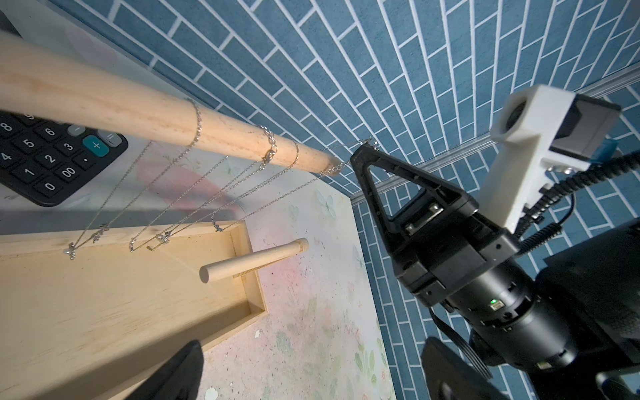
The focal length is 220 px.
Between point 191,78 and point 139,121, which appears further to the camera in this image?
point 191,78

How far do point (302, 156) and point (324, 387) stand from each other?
0.481 metres

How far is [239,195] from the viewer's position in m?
0.438

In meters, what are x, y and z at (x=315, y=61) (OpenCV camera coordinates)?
(0.005, -0.269, 0.423)

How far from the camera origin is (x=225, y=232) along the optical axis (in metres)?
0.381

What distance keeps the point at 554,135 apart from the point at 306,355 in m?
0.469

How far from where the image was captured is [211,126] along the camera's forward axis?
0.100 meters

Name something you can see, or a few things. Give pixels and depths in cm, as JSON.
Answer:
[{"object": "top dowel", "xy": [138, 114], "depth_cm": 7.8}, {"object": "jewelry display stand", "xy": [103, 295], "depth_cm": 23.6}]

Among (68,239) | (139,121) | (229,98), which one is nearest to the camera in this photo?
(139,121)

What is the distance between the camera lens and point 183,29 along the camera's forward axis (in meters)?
0.330

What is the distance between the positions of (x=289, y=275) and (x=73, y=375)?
1.072ft

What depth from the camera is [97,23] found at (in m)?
0.303

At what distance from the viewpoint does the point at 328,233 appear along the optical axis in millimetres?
678

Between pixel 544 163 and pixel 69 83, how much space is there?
23.4 cm

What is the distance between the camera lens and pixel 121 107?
0.074 m

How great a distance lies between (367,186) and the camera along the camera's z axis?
0.607 feet

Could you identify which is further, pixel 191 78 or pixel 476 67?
pixel 476 67

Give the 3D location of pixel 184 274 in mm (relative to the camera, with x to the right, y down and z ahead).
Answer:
(-176, 77, 309)
